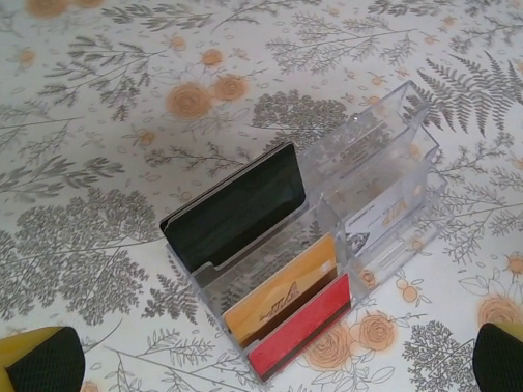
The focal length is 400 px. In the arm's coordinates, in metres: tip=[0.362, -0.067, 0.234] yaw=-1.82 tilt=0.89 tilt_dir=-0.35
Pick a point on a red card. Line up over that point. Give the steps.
Red card: pixel (302, 332)
Going straight down, the gripper lands at: (239, 369)
Gap right in the picture ≈ 0.042 m
Gap up in the picture ≈ 0.022 m
Picture right, in the arm's axes = (cos(yaw), sin(yaw)) = (cos(-1.82), sin(-1.82)) = (-0.247, -0.969)
Picture up, in the arm's axes = (-sin(yaw), cos(yaw)) = (0.969, -0.247)
Move = gap right × picture right + gap up × picture up = 0.042 × (-0.247, -0.969) + 0.022 × (0.969, -0.247) = (0.011, -0.046) m
Goal = tip + move = (0.362, -0.067) + (0.011, -0.046) = (0.373, -0.113) m
Length of the move = √(0.011² + (-0.046)²) = 0.047 m
Lined up before the move (within 0.02 m)? 0.047 ≥ 0.02, so no
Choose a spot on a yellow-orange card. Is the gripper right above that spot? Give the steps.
Yellow-orange card: pixel (281, 292)
Going straight down, the gripper lands at: (239, 369)
Gap right in the picture ≈ 0.024 m
Gap up in the picture ≈ 0.043 m
Picture right, in the arm's axes = (cos(yaw), sin(yaw)) = (cos(-1.82), sin(-1.82)) = (-0.247, -0.969)
Picture up, in the arm's axes = (-sin(yaw), cos(yaw)) = (0.969, -0.247)
Move = gap right × picture right + gap up × picture up = 0.024 × (-0.247, -0.969) + 0.043 × (0.969, -0.247) = (0.036, -0.034) m
Goal = tip + move = (0.362, -0.067) + (0.036, -0.034) = (0.398, -0.101) m
Length of the move = √(0.036² + (-0.034)²) = 0.050 m
Lined up (within 0.02 m)? 0.050 ≥ 0.02, so no
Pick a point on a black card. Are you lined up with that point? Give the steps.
Black card: pixel (241, 206)
Going straight down, the gripper lands at: (239, 369)
Gap right in the picture ≈ -0.005 m
Gap up in the picture ≈ 0.084 m
Picture right, in the arm's axes = (cos(yaw), sin(yaw)) = (cos(-1.82), sin(-1.82)) = (-0.247, -0.969)
Picture up, in the arm's axes = (-sin(yaw), cos(yaw)) = (0.969, -0.247)
Move = gap right × picture right + gap up × picture up = -0.005 × (-0.247, -0.969) + 0.084 × (0.969, -0.247) = (0.083, -0.016) m
Goal = tip + move = (0.362, -0.067) + (0.083, -0.016) = (0.445, -0.083) m
Length of the move = √(0.083² + (-0.016)²) = 0.085 m
Lined up (within 0.02 m)? 0.085 ≥ 0.02, so no
